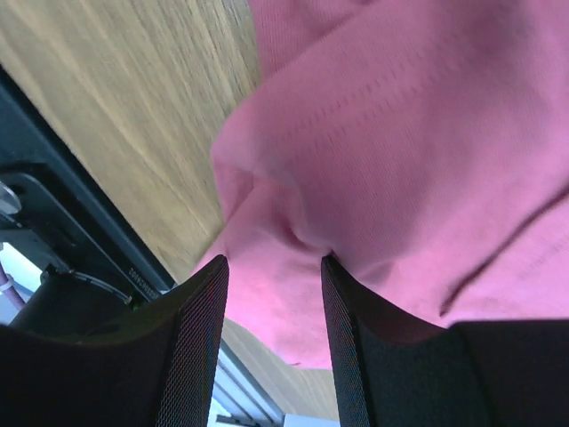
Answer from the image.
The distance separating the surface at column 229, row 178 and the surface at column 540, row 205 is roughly 11.1 centimetres.
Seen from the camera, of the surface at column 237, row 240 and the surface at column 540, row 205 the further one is the surface at column 237, row 240.
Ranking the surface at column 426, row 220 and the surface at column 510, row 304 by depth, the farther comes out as the surface at column 510, row 304.
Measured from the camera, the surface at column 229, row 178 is 13.8 centimetres away.
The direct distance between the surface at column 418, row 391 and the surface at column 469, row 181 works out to 8.5 centimetres.
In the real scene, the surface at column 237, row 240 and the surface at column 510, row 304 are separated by 12.5 centimetres, point to point.
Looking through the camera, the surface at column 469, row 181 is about 11.3 centimetres away.
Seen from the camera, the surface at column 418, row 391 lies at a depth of 4.8 centimetres.
